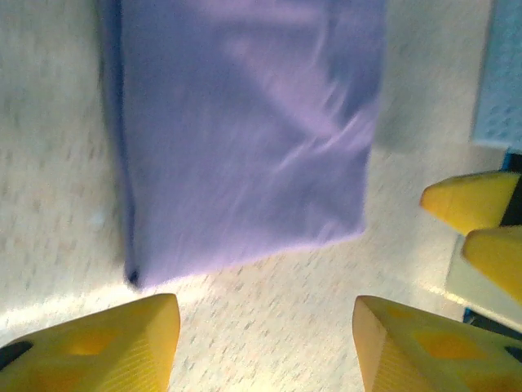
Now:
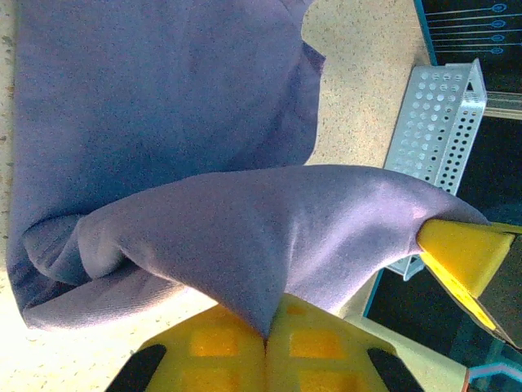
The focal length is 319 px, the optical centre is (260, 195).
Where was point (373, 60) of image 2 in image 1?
out of view
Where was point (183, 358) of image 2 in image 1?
on the gripper
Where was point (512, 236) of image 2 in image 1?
moved
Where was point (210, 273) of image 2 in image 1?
moved
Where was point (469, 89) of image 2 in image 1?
out of view
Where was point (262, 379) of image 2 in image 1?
on the gripper
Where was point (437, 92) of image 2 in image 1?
out of view
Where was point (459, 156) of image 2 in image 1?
out of view
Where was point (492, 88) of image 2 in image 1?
out of view
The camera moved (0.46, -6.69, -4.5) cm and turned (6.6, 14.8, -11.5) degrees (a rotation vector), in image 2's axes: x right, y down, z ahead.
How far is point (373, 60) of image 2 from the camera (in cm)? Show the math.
In image 1: out of view, so can't triangulate
Depth by eye ≈ 38.2 cm
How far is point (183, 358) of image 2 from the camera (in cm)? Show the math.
In image 1: it moves with the camera, so can't triangulate
Depth by eye ≈ 5.9 cm
